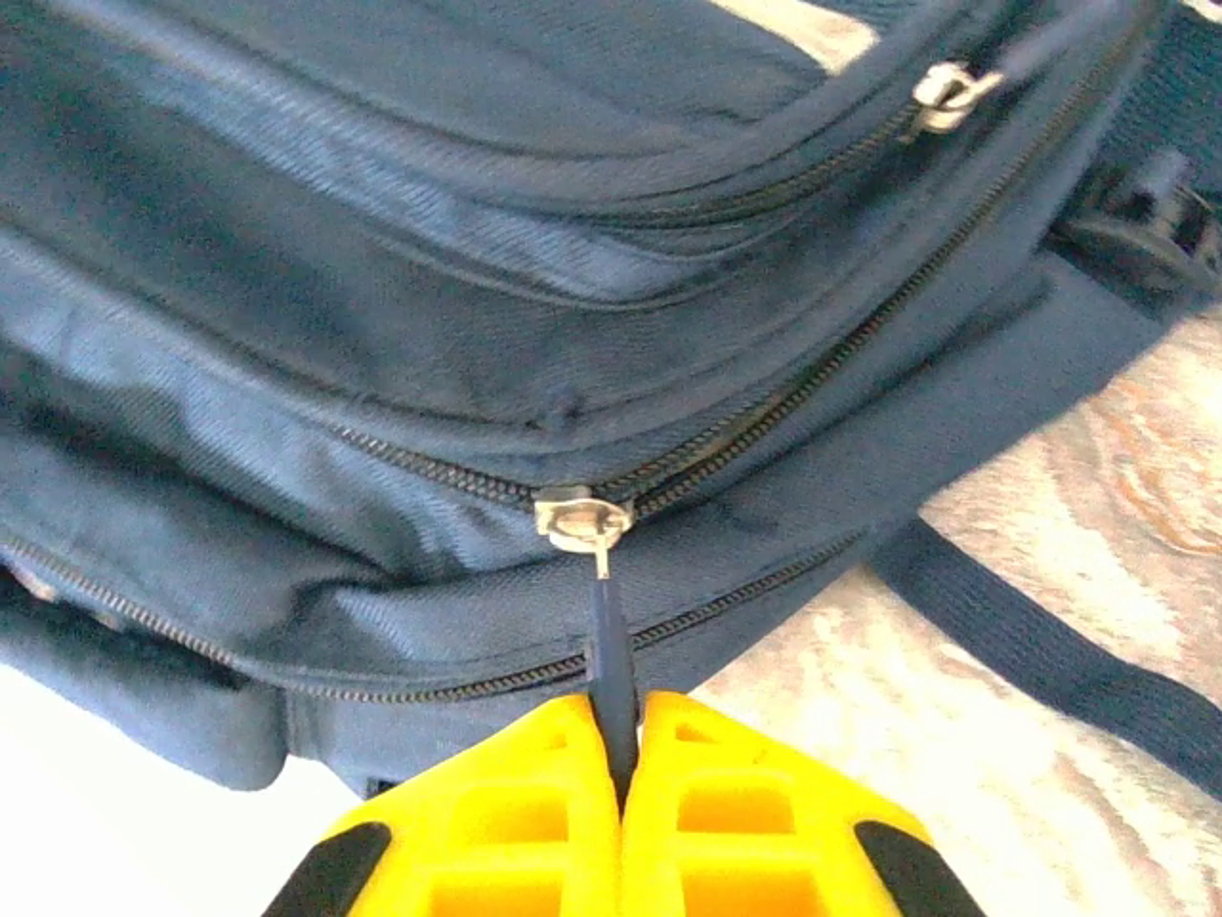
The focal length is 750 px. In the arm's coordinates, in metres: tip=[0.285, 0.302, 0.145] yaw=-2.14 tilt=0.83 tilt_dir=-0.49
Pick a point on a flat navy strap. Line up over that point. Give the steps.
Flat navy strap: pixel (1041, 640)
Where the gripper would land: (658, 746)
Offset right in the image ~ 0.106 m
Offset up in the image ~ 0.027 m
Image right, in the arm's axes = (cos(yaw), sin(yaw)) = (cos(-2.14), sin(-2.14)) = (-0.539, -0.842)
Image up, in the arm's axes = (-sin(yaw), cos(yaw)) = (0.842, -0.539)
Move = offset right * image right + offset up * image up = 0.106 * (-0.539, -0.842) + 0.027 * (0.842, -0.539) = (-0.034, -0.104) m
New position = tip + move = (0.285, 0.302) + (-0.034, -0.104) = (0.251, 0.198) m
Length of the move = sqrt((-0.034)**2 + (-0.104)**2) = 0.109 m
Already lined up (within 0.02 m)? 0.109 >= 0.02, so no
